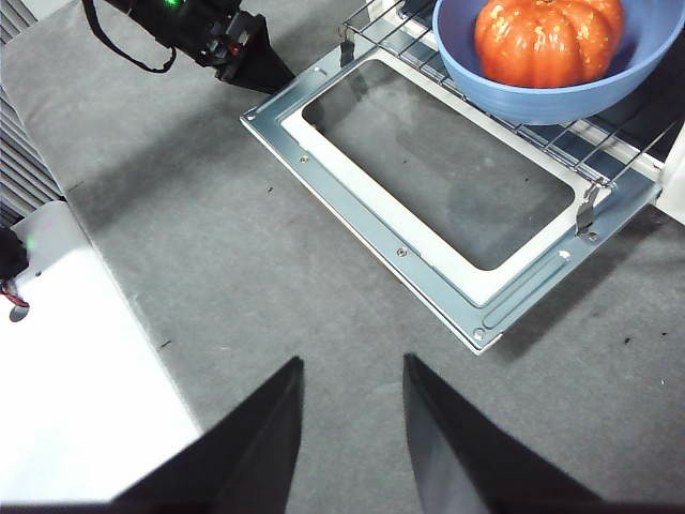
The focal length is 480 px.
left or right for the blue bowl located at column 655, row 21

Right.

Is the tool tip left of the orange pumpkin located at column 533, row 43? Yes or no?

Yes.

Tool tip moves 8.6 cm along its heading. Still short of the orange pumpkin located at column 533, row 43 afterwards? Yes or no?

Yes.

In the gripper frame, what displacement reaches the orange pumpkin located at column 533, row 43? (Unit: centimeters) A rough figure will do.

10 cm right, 8 cm up, 19 cm forward.

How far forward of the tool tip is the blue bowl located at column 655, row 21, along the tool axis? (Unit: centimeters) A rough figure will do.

Around 19 cm.

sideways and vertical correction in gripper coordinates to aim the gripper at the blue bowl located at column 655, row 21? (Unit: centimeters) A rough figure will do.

17 cm right, 10 cm up.

